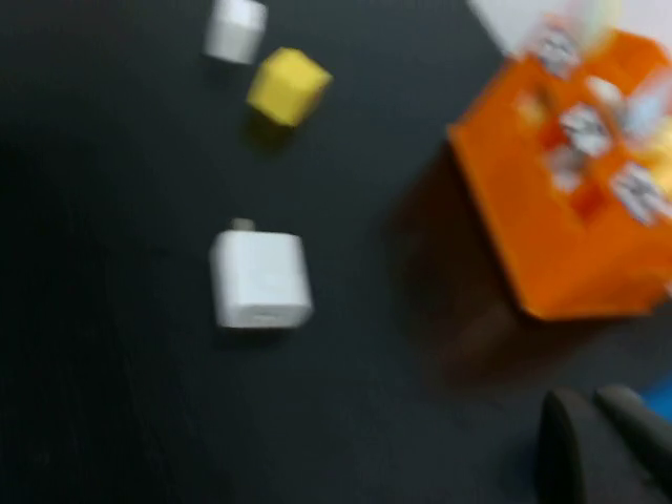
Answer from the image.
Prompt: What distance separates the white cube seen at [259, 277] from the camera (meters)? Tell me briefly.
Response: It's about 0.385 m away.

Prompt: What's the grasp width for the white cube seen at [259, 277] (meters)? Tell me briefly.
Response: Probably around 0.058 m.

